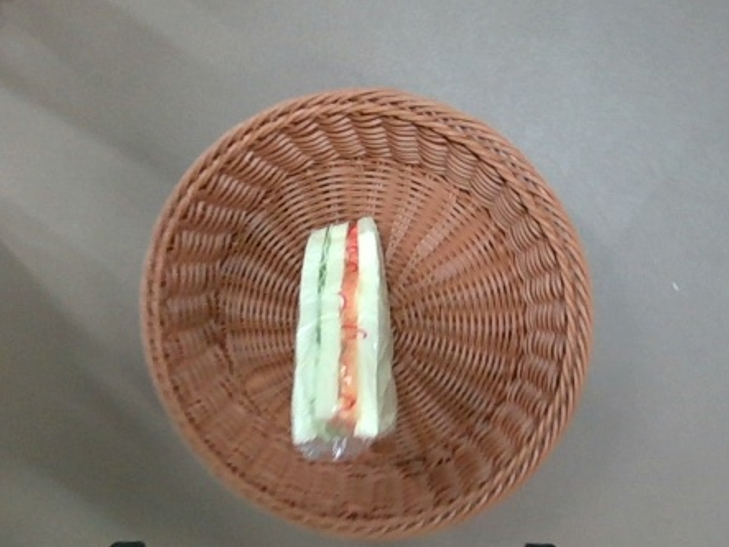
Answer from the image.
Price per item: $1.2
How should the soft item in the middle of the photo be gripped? Grip it gently by its sides so that it isn't squashed.
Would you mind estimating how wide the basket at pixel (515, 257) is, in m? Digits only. 0.292
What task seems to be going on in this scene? A robot or hand-held gripper seems to be placing a food item in a container or picking it out.
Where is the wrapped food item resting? Inside the round woven basket
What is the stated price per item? $1.2
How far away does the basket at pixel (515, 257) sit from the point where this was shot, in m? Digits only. 0.426
